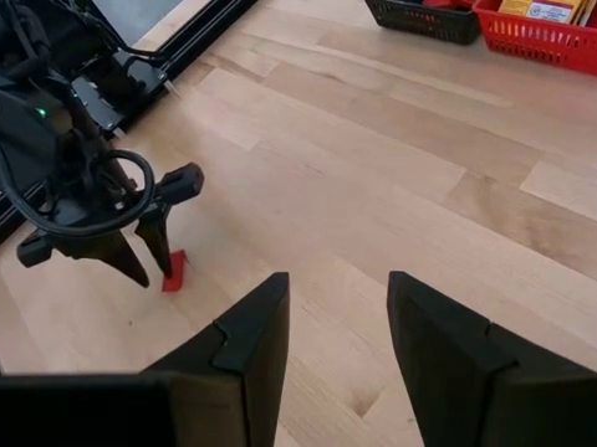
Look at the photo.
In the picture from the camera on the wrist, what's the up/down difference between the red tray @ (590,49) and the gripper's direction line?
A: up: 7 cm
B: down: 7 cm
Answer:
A
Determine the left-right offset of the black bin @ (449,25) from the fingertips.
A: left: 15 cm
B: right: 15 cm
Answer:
B
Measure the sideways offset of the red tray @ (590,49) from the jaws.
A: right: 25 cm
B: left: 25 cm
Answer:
A
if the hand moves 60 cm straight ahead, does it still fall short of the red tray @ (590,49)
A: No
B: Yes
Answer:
A
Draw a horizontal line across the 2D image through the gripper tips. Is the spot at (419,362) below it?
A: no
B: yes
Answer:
B
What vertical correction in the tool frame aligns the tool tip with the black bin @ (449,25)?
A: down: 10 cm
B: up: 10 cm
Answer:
B
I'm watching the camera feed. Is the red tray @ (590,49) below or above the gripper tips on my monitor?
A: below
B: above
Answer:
B
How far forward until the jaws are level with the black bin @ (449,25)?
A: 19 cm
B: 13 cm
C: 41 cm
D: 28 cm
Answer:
C
